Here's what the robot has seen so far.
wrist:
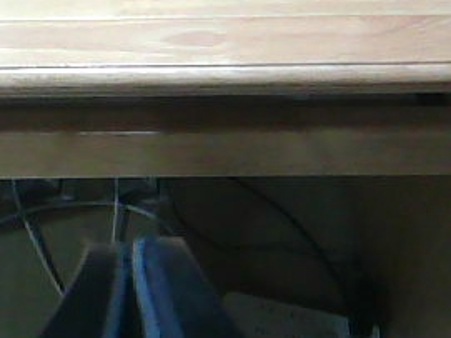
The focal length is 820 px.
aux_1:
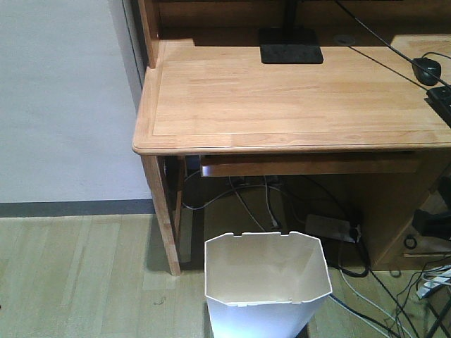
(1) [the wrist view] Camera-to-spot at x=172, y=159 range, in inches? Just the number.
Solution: 20.9
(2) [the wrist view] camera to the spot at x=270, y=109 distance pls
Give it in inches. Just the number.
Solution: 20.7
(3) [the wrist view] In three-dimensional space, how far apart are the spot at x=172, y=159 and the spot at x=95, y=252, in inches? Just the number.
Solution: 16.5
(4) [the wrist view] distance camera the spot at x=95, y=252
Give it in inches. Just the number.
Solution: 4.4
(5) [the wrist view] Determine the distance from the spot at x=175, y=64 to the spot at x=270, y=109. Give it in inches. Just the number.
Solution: 3.2
